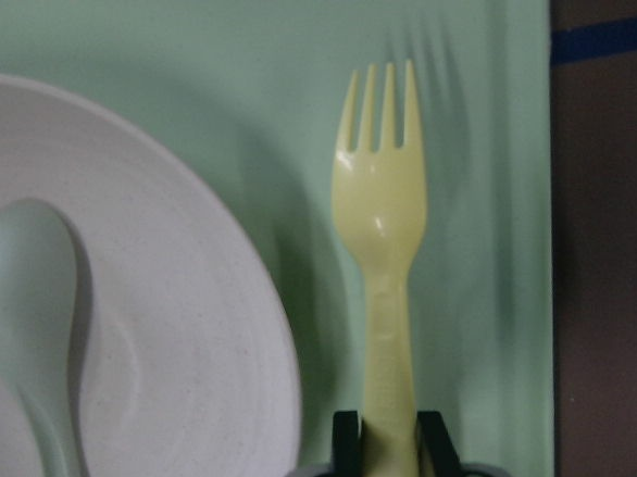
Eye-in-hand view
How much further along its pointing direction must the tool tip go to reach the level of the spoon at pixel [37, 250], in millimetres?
16 mm
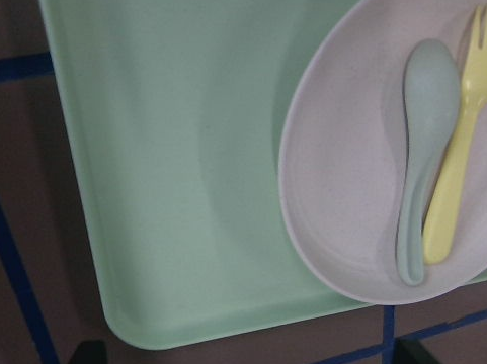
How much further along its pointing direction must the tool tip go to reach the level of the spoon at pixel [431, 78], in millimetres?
145 mm
